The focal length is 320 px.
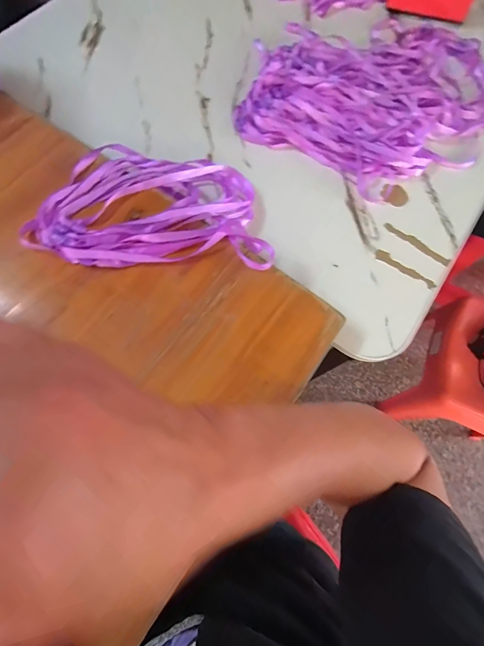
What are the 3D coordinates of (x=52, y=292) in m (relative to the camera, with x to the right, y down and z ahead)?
(-0.209, -0.034, 0.354)

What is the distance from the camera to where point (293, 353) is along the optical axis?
14.01 inches

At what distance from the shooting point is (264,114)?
480 millimetres

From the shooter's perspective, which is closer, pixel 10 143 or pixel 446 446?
pixel 10 143

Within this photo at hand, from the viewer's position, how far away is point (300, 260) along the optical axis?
440 millimetres

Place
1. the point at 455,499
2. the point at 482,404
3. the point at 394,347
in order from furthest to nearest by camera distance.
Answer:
the point at 455,499 → the point at 482,404 → the point at 394,347

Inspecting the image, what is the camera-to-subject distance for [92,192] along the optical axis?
0.395m

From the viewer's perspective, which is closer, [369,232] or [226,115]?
[369,232]

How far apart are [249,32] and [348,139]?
0.281 m

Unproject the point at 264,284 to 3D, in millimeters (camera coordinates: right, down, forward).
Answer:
(26, -45, 375)

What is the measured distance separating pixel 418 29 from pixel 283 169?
0.428 m

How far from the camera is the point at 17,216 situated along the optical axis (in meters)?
0.372

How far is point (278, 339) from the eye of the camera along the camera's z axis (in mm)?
360

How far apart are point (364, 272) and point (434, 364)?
0.546 metres

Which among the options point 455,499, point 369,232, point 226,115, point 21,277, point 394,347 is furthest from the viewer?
point 455,499

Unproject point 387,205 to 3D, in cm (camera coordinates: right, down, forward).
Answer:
(21.3, -17.3, 47.4)

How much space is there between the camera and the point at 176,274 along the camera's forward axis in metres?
0.372

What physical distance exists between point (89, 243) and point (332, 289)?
303mm

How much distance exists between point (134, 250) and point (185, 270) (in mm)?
61

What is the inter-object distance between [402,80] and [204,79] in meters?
0.326

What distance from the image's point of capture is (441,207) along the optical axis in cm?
48.3

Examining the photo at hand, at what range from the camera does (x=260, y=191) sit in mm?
463

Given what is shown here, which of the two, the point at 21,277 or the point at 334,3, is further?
the point at 334,3
